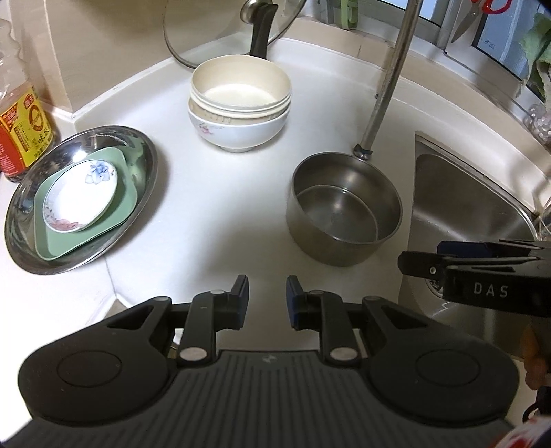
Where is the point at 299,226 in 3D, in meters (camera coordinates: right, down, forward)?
(0.027, 0.007, 0.228)

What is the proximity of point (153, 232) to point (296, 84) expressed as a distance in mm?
404

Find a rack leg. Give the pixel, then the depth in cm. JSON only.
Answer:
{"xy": [382, 103], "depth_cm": 27.4}

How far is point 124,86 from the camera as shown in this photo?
315 millimetres

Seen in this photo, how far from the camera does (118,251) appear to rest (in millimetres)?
222

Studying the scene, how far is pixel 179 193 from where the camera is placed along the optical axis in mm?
272

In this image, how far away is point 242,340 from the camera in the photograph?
190 mm

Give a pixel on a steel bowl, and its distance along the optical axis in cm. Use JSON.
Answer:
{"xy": [344, 214], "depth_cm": 28.0}

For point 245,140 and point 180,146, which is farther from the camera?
point 180,146

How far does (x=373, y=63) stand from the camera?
0.467m

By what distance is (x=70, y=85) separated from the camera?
9.17 inches

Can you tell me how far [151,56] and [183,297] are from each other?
1.280ft

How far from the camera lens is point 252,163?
0.311 meters

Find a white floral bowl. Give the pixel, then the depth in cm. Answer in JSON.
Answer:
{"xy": [241, 133], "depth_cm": 26.3}

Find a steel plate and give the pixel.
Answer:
(20, 220)

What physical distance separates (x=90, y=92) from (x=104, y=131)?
0.078m

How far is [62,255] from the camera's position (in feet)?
0.639

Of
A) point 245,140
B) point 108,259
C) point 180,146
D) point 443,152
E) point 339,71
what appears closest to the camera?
point 108,259

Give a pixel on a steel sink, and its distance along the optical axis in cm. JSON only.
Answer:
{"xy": [447, 192], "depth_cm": 46.8}

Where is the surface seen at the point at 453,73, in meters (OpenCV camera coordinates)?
(0.437, -0.342, 0.417)

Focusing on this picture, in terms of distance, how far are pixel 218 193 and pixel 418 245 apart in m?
0.453

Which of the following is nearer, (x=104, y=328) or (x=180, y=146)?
(x=104, y=328)

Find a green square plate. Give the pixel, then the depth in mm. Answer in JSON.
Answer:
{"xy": [69, 241], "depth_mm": 210}
